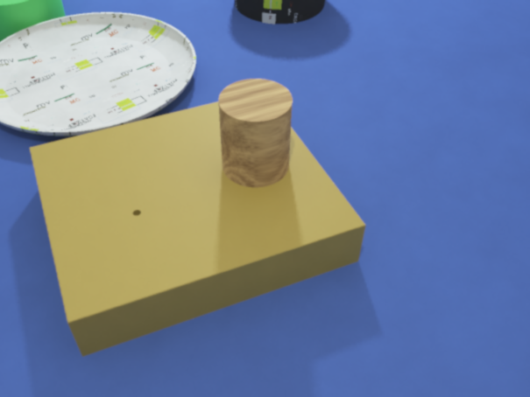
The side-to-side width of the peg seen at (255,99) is 54 millimetres.
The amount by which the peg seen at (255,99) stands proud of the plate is 64 millimetres.
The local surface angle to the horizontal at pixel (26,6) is 89 degrees.
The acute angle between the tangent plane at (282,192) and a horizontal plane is 0 degrees.
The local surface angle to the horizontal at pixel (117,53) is 0 degrees.
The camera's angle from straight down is 45 degrees.
